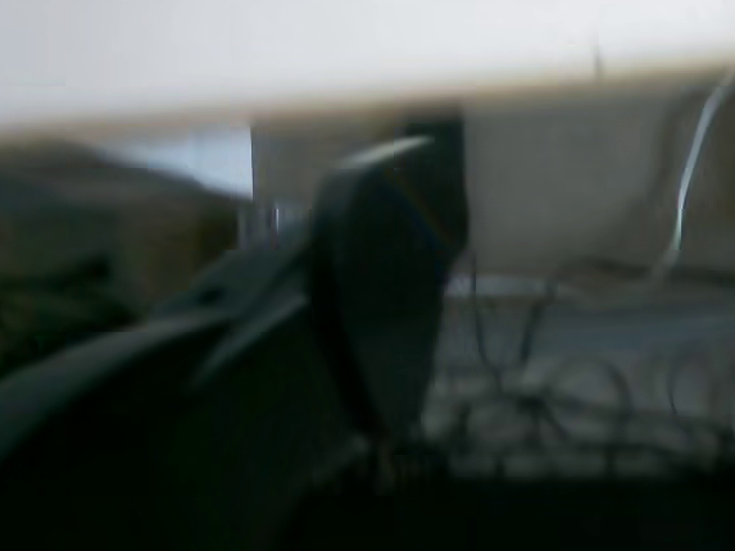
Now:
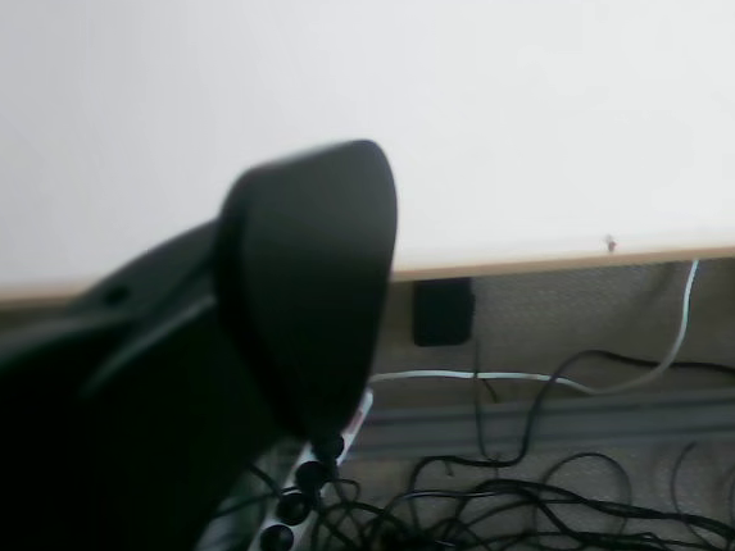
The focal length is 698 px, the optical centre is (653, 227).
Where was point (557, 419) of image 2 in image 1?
[554, 331]
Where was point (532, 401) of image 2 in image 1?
[530, 314]
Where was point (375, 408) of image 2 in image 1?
hidden
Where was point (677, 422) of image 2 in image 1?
[673, 329]
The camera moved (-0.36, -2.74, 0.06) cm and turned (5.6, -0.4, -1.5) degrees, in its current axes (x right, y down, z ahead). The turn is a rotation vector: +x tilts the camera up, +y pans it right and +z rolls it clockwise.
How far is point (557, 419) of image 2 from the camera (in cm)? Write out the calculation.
Match in image 1: (554, 331)
Lens distortion: small
Without the rotation = (554, 331) rotated by (-5.6, 0.4, 1.5) degrees = (553, 399)
Shift in y = 399 - 419 = -20 px
Pixels from centre = 399 - 227 = 172 px
Depth = (focal length * move down - pixels from centre * move ahead) / shift = (698 * (-2.74) - 172 * 0.06) / (-20) = (-1912.52 - 10.32) / (-20) = -1922.84 / (-20) = 96.1 cm
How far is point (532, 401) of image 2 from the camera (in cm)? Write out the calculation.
Match in image 1: (530, 314)
Lens distortion: small
Without the rotation = (530, 314) rotated by (-5.6, 0.4, 1.5) degrees = (530, 381)
Shift in y = 381 - 401 = -20 px
Pixels from centre = 381 - 227 = 154 px
Depth = (focal length * move down - pixels from centre * move ahead) / shift = (698 * (-2.74) - 154 * 0.06) / (-20) = (-1912.52 - 9.24) / (-20) = -1921.76 / (-20) = 96.1 cm
